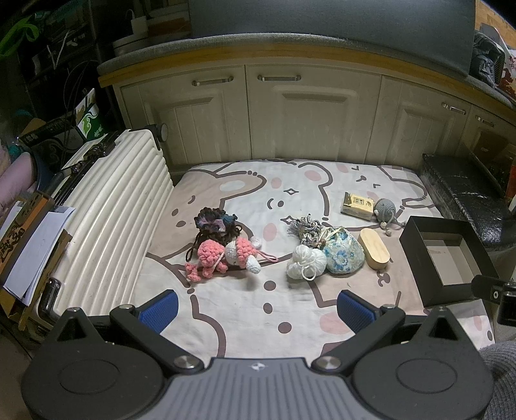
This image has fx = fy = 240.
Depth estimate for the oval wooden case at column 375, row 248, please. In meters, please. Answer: I'd say 0.400 m.
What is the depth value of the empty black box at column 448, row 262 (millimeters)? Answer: The depth is 360 mm.
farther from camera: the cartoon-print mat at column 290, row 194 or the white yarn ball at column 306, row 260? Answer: The cartoon-print mat.
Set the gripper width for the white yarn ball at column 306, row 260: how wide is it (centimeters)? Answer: Around 5.7 cm, I'd say.
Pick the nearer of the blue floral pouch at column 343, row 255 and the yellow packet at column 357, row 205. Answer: That would be the blue floral pouch.
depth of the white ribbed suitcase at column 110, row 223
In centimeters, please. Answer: Roughly 35.9 cm.
